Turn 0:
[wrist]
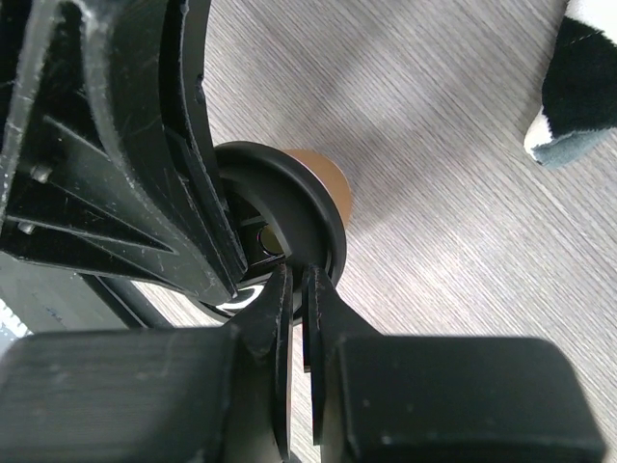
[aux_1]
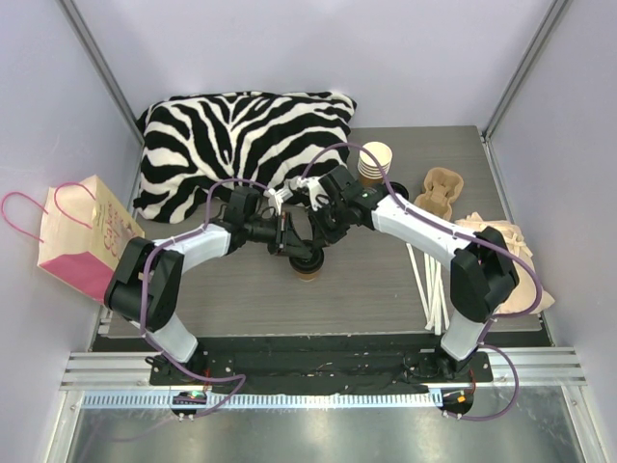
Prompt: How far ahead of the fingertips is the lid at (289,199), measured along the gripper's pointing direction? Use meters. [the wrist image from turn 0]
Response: 0.020 m

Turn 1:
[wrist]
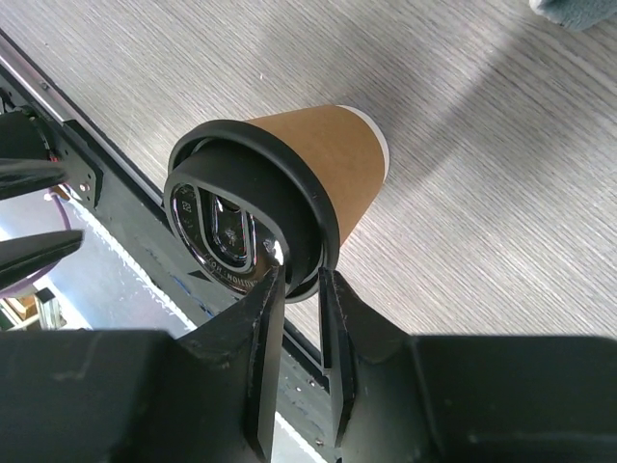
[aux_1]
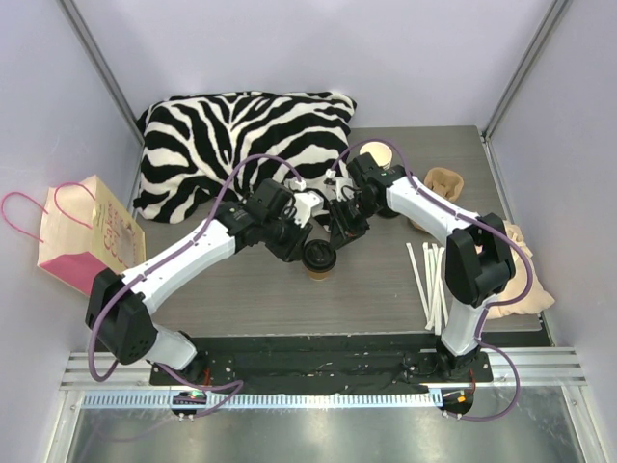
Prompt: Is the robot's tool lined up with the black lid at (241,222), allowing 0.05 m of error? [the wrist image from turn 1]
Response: yes

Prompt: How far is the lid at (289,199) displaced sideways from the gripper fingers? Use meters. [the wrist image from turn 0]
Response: left by 0.005 m

